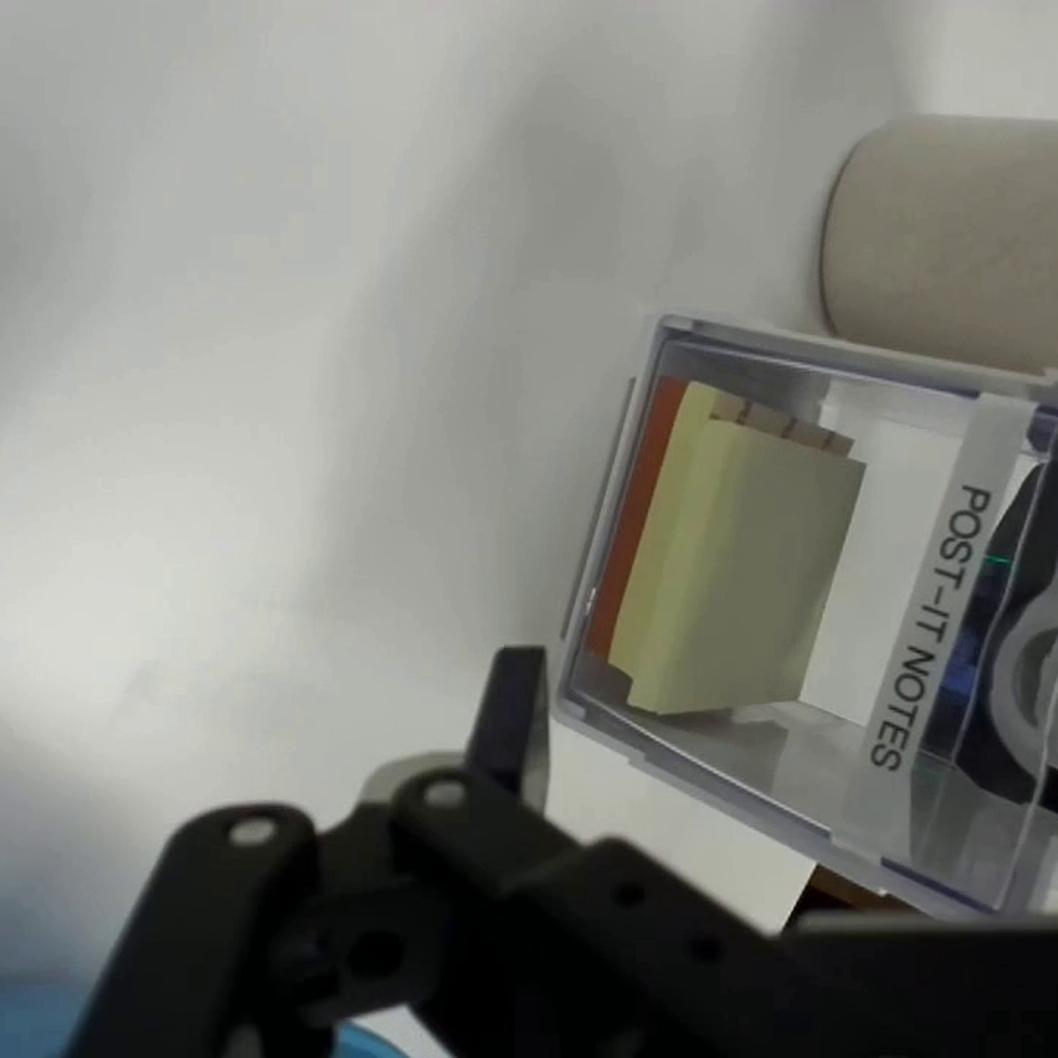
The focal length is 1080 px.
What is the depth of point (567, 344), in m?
0.265
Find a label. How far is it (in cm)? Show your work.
Position in the image: (949, 563)
Opposite edges: (869, 849), (999, 396)
Size in the image = sqrt((999 - 869)^2 + (849 - 396)^2) = 471 px
True size ≈ 10.0 cm
Depth = focal length * true size / size in the image = 1080 * 10.0 / 471 = 22.9 cm
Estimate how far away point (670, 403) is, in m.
0.280
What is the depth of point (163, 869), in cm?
10.2
